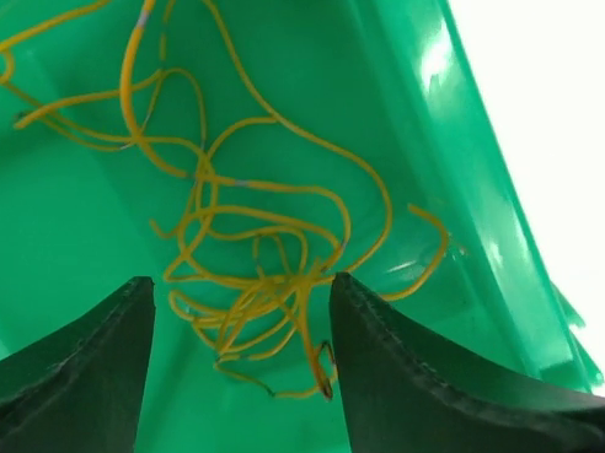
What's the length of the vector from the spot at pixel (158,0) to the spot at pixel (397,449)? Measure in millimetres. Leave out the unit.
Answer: 139
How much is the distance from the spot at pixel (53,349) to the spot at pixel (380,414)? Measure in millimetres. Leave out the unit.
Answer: 58
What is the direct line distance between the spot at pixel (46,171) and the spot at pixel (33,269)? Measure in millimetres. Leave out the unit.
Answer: 34
